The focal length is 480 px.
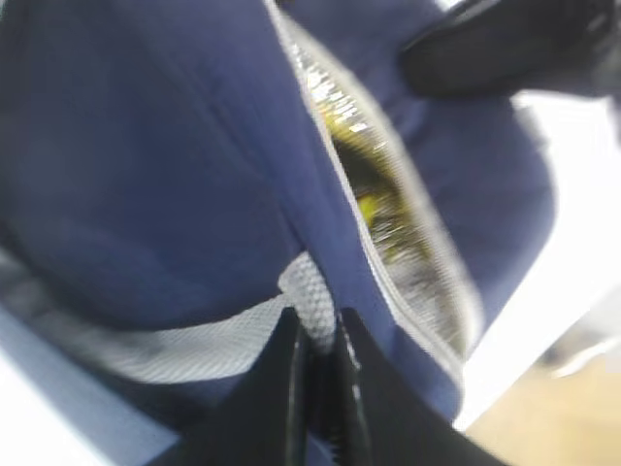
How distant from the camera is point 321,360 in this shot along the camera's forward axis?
0.10 meters

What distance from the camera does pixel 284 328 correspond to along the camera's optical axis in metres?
0.10

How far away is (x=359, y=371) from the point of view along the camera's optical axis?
0.09 meters

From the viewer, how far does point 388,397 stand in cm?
7.8

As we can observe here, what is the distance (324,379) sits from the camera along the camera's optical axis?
0.10 metres

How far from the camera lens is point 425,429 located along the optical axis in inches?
2.70

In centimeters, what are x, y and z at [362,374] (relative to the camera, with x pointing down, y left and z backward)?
(2.8, -0.9, -8.5)

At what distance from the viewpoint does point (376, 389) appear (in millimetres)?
80

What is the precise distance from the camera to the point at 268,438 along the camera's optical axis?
0.216 ft

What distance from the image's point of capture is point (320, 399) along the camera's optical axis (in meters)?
0.10

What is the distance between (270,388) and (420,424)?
25 mm

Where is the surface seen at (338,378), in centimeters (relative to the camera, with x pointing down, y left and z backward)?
(3.1, -0.5, -9.1)

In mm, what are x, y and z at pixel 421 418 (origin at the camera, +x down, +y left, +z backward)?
(30, -17, -72)
